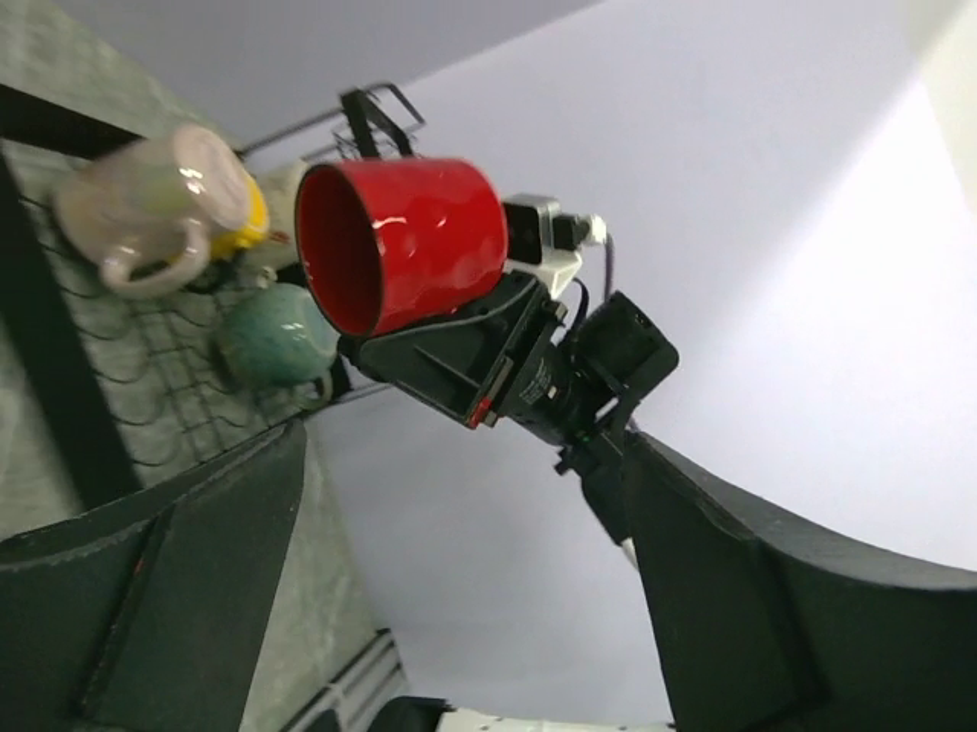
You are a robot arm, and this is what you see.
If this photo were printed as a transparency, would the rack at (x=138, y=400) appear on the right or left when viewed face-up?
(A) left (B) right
(A)
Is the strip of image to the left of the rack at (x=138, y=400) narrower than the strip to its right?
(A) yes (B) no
(A)
